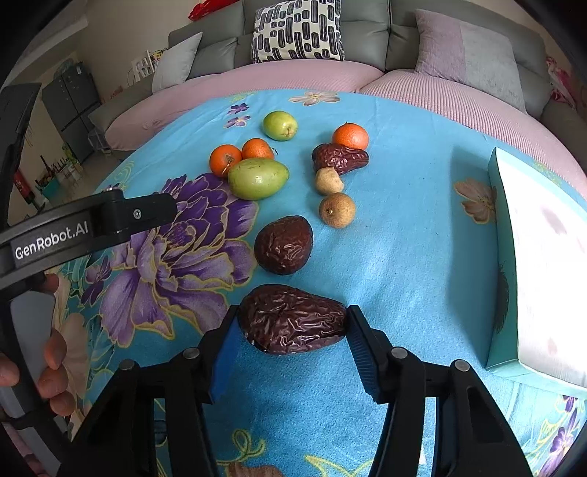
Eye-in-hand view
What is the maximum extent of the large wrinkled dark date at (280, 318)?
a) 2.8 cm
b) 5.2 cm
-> b
